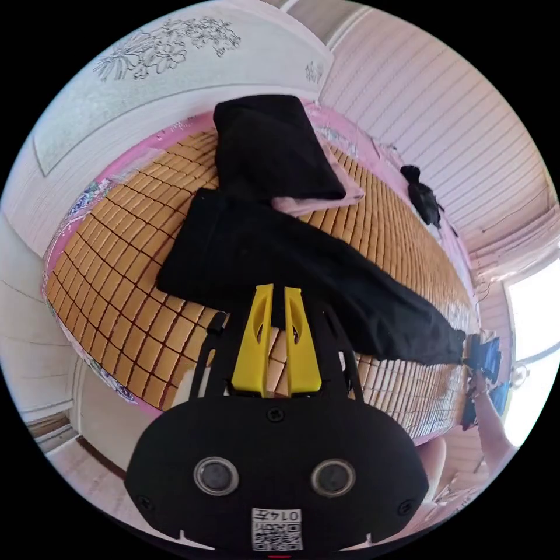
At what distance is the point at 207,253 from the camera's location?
0.18m

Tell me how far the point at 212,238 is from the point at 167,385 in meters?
0.18

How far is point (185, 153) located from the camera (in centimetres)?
22.8

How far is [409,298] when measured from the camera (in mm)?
283

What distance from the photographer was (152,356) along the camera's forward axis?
0.445 ft

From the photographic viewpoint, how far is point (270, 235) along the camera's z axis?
22.0cm

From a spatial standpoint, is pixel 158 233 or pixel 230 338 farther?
pixel 158 233

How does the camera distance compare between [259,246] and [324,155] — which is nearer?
[259,246]

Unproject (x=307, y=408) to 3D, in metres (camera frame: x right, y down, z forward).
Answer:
(0.009, 0.043, 0.047)

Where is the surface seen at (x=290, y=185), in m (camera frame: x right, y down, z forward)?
(0.013, -0.150, 0.221)

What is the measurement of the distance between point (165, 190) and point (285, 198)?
0.633 feet

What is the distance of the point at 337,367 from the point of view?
0.07 meters

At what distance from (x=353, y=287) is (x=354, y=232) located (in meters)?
0.13

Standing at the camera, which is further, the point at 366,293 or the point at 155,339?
the point at 366,293

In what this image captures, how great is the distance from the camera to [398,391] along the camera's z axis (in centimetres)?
22.5

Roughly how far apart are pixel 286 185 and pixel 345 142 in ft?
2.21

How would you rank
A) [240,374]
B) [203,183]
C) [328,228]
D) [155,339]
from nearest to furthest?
[240,374]
[155,339]
[203,183]
[328,228]

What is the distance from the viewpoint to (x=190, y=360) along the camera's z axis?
150 mm

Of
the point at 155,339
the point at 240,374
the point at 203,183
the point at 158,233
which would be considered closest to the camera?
the point at 240,374

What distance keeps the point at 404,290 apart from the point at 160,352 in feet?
1.38

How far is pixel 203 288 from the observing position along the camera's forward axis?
17.3 centimetres

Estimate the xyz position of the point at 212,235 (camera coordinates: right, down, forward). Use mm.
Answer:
(-87, -62, 191)

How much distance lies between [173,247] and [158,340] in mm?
111
